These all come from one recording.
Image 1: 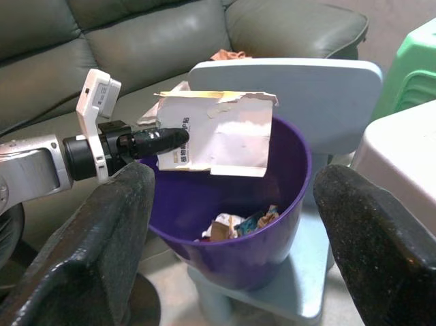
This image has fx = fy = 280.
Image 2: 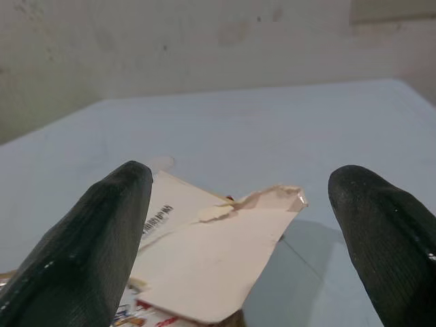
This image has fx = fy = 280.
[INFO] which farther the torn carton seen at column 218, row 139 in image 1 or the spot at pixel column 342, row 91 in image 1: the spot at pixel column 342, row 91 in image 1
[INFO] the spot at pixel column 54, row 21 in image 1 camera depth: 93.9 centimeters
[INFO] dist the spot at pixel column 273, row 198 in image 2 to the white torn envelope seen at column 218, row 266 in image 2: 7.4 centimeters
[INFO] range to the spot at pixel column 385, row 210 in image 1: 6.6 centimeters
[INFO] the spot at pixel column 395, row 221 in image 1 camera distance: 6.3 centimeters
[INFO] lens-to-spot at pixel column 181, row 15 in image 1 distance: 101.1 centimeters
